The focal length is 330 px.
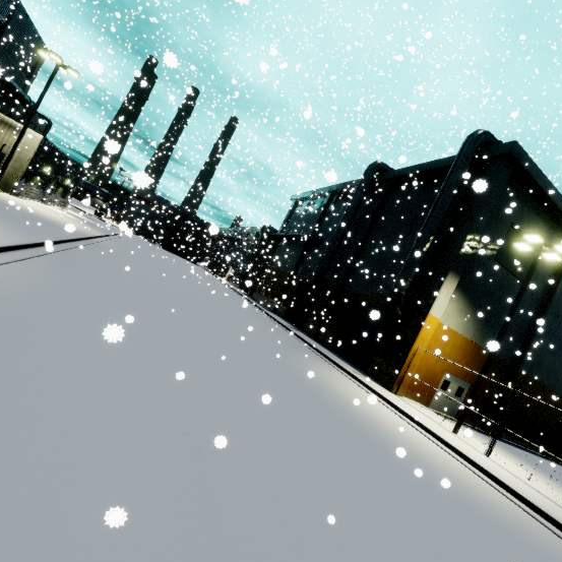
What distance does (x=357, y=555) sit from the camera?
382 cm

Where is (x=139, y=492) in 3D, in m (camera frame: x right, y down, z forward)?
(-1.43, 2.15, 3.30)

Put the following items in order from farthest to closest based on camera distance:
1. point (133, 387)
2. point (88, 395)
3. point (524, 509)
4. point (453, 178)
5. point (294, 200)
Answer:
point (294, 200), point (453, 178), point (524, 509), point (133, 387), point (88, 395)

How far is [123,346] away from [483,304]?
2099 centimetres

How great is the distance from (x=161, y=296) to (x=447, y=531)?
12988 millimetres

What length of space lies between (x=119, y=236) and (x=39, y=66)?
65.3 feet

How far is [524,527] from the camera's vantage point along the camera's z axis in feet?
24.6

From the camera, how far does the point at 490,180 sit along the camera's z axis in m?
18.5

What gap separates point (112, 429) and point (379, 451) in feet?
21.4

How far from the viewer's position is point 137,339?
7.76 m

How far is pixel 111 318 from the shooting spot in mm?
8418

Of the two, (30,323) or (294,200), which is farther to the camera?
(294,200)

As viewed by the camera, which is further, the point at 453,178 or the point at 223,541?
the point at 453,178

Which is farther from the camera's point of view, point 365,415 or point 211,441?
point 365,415

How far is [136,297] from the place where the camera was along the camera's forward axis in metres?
12.2

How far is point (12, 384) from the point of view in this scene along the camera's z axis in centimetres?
409

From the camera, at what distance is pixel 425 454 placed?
9.71m

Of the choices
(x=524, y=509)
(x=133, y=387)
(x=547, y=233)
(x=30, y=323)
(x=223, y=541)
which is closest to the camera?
(x=223, y=541)

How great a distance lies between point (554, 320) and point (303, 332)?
19.3m

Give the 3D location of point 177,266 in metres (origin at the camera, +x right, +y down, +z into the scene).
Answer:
(-11.78, -1.57, 37.93)

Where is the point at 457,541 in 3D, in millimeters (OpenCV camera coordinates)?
(3059, 4496, 5329)

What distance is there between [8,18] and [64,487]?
4265 centimetres

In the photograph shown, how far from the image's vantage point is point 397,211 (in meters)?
25.6
